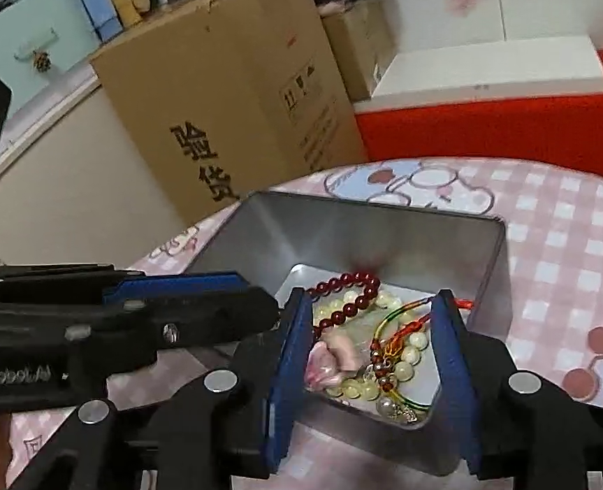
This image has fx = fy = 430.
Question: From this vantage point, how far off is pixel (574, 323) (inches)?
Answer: approximately 7.0in

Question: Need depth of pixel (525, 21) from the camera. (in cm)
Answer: approximately 102.1cm

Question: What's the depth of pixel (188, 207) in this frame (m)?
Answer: approximately 1.125m

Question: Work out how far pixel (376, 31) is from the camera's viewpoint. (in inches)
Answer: approximately 44.4in

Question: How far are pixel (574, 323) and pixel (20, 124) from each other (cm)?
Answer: approximately 110.0cm

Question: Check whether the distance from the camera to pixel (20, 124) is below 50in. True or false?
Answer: true

